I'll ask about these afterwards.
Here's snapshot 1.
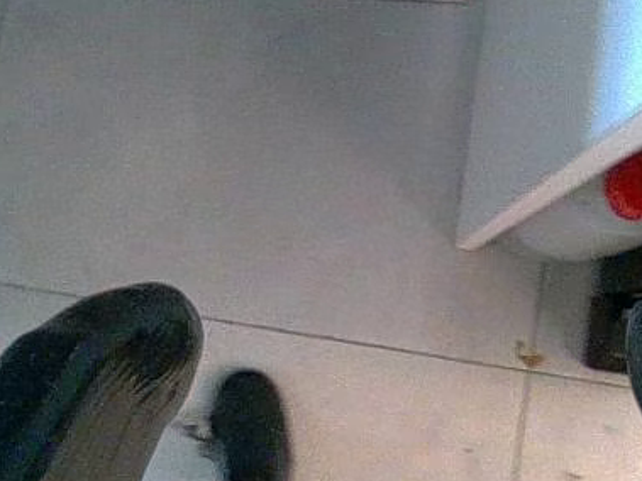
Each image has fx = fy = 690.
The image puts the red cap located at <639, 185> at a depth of 42.9 cm.
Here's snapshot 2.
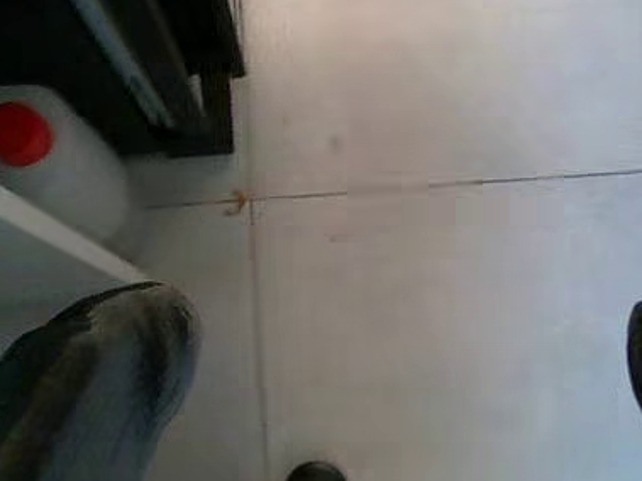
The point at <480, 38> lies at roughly 71.4 cm from the camera.
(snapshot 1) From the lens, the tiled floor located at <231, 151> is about 67.2 cm away.
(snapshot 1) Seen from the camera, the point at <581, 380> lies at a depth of 63.3 cm.
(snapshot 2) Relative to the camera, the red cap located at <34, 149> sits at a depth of 46.6 cm.
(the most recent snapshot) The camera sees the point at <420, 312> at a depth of 65.8 cm.
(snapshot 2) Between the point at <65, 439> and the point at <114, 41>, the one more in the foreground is the point at <65, 439>.
